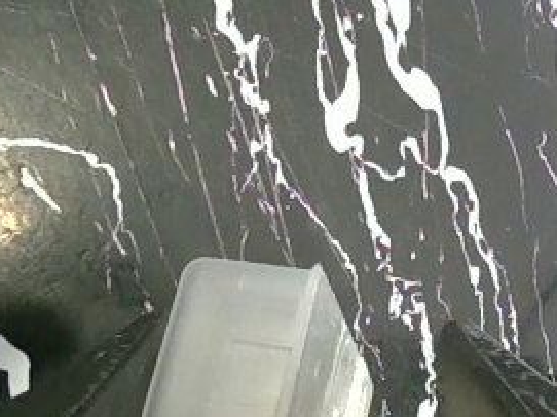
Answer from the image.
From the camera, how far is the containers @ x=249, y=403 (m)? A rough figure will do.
0.13 metres
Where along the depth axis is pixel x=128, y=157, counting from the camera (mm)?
165 millimetres
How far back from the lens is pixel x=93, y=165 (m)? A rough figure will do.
0.16 metres
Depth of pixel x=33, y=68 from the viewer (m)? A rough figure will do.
0.15 metres
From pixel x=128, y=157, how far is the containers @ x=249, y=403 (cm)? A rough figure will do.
6 centimetres
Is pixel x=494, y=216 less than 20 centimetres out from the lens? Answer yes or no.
no
